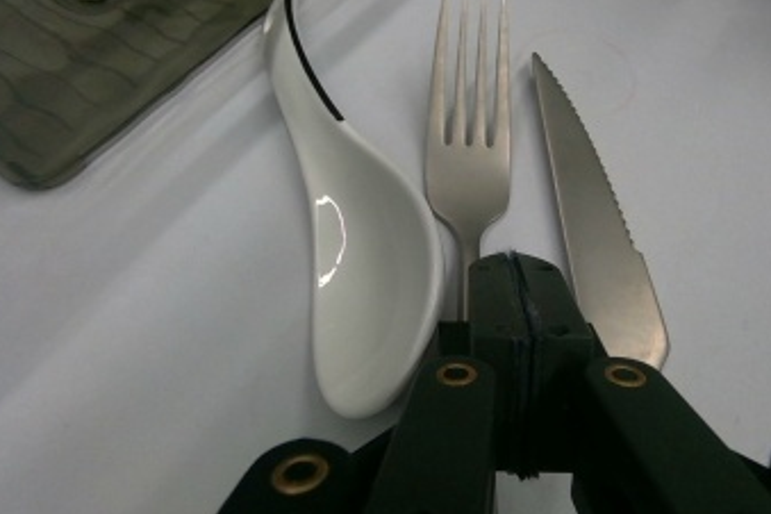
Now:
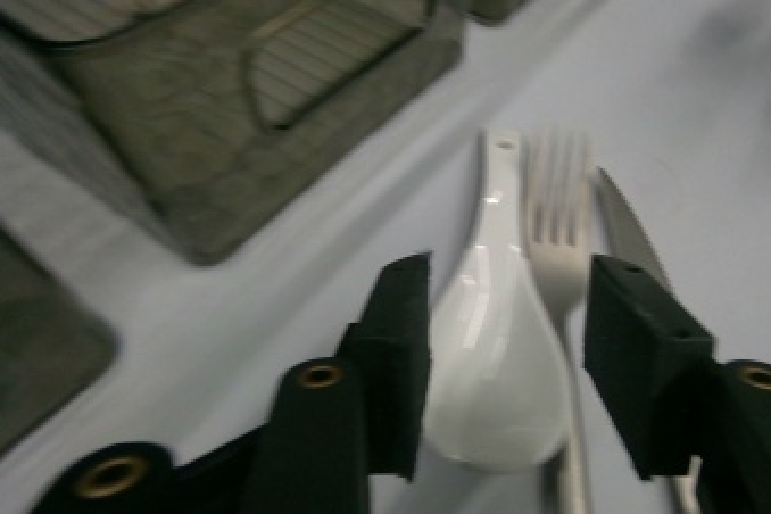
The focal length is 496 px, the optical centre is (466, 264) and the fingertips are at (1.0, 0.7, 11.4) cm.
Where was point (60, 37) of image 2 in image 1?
out of view
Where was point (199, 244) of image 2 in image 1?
[27, 165]
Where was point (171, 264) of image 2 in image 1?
out of view
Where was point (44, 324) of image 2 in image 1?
out of view
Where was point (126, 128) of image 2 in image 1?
out of view
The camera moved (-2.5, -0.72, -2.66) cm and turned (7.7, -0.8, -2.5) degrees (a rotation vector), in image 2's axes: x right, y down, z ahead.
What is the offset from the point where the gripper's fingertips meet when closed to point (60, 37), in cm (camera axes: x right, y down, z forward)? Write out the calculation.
Same point in image 1: out of view, so can't triangulate
Depth by eye: about 9.4 cm
Right of the camera = (x - centre x) * depth / focal length = (60 - 466) * 9.4 / 496 = -7.7 cm
Down from the camera = (y - centre y) * depth / focal length = (37 - 264) * 9.4 / 496 = -4.3 cm
Offset = (right, down, depth) - fingertips = (-7.7, -4.3, 9.4) - (1.0, 0.7, 11.4) = (-8.7, -5.0, -2.0) cm
Would closing now pinch that exact spot? no
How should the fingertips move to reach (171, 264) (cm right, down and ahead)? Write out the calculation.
Same point in image 1: out of view, so can't triangulate
Depth by eye: about 15.6 cm
Right of the camera = (x - centre x) * depth / focal length = (171 - 466) * 15.6 / 496 = -9.3 cm
Down from the camera = (y - centre y) * depth / focal length = (264 - 264) * 15.6 / 496 = 0.0 cm
Offset = (right, down, depth) - fingertips = (-9.3, 0.0, 15.6) - (1.0, 0.7, 11.4) = (-10.3, -0.7, 4.2) cm
Would closing now pinch that exact spot? no
